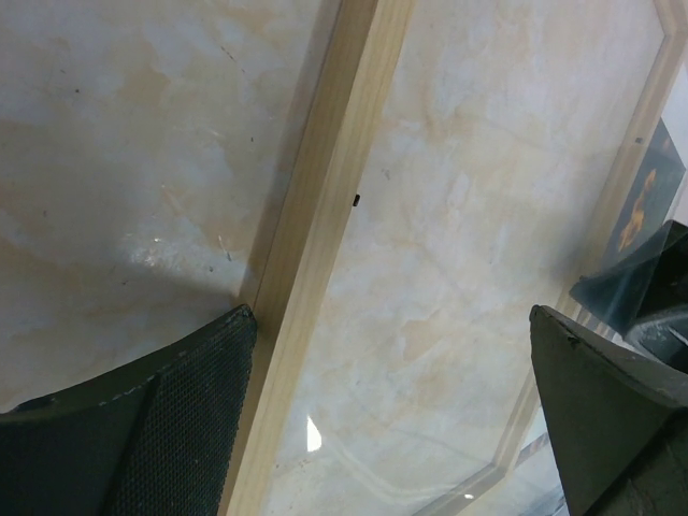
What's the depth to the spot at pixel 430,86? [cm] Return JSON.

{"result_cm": 17.8}

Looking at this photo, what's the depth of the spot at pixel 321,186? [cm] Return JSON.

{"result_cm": 14.3}

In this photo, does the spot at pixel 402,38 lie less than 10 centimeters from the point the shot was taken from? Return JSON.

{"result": false}

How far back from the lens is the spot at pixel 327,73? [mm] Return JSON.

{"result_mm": 141}

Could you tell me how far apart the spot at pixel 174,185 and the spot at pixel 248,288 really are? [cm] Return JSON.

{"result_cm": 4.3}

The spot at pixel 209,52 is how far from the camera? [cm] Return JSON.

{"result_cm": 11.9}

